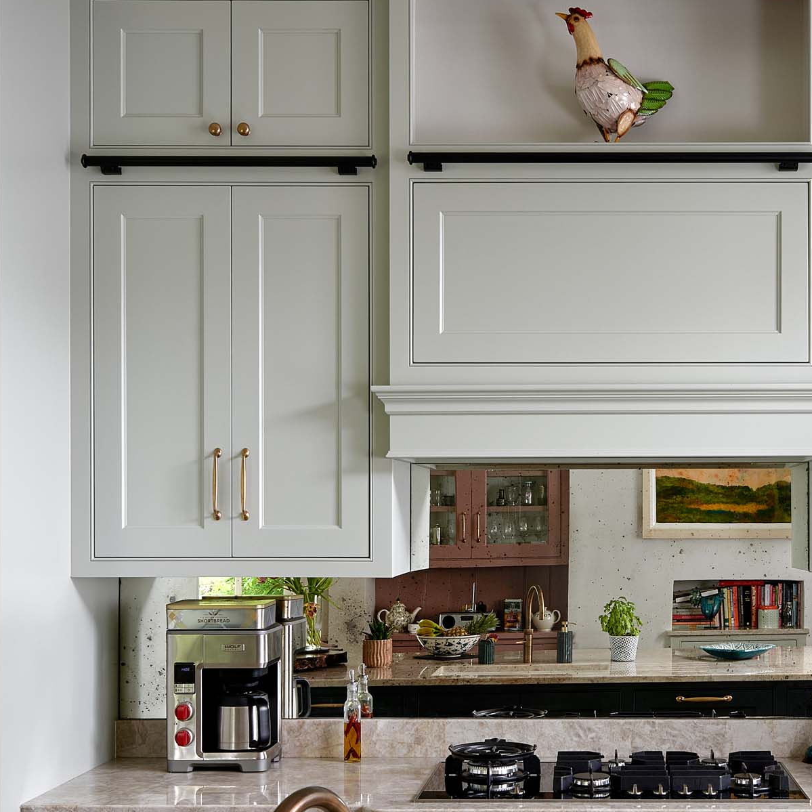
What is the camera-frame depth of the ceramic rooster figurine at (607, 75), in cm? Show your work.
Edge pixels: (557, 13), (639, 125)
True size parallel to the image plane ≈ 31.3 cm
Size in pixels = √((639 - 557)² + (125 - 13)²) = 139 px
Focal length ≈ 1170 px
Depth = focal length × true size / size in pixels = 1170 × 31.3 / 139 = 263.5 cm
